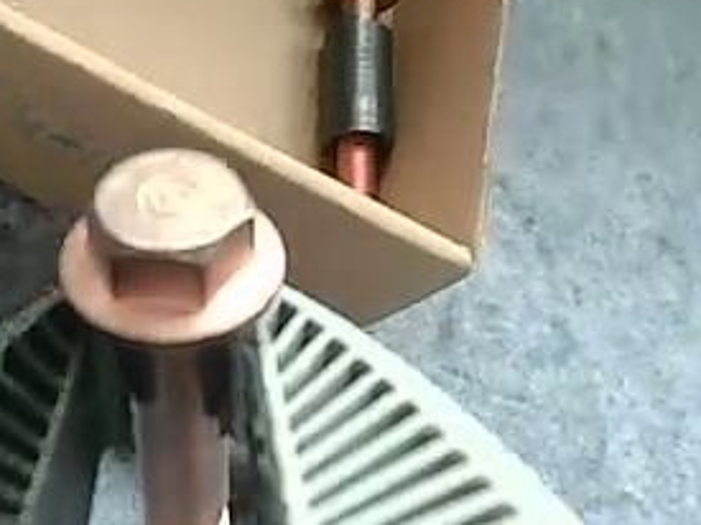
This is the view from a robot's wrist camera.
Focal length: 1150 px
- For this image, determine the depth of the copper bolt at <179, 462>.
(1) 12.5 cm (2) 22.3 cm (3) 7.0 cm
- (1)
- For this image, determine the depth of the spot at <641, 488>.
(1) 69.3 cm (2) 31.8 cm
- (2)
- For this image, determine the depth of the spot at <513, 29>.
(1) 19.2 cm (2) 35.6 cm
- (2)
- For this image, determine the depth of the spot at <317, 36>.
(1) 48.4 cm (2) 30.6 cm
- (2)
